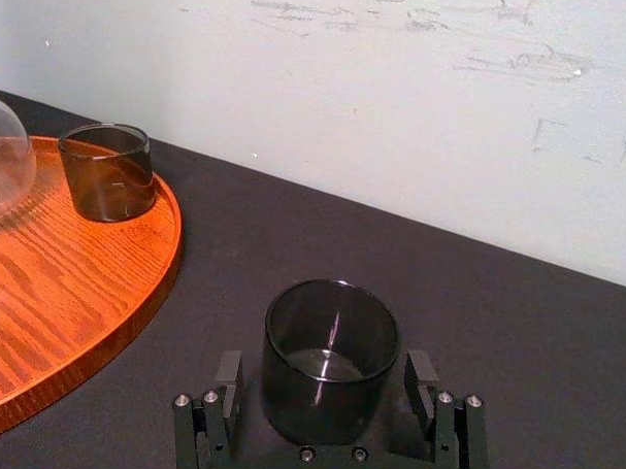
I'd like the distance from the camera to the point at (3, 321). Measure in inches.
About 9.4 inches from the camera.
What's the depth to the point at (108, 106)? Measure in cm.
Maybe 49.9 centimetres.
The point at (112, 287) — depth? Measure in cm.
It's roughly 27.2 centimetres from the lens.
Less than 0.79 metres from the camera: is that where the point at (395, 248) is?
yes
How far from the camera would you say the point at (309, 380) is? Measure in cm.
Close to 17.4 centimetres.
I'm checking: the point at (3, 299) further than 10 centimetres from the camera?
yes
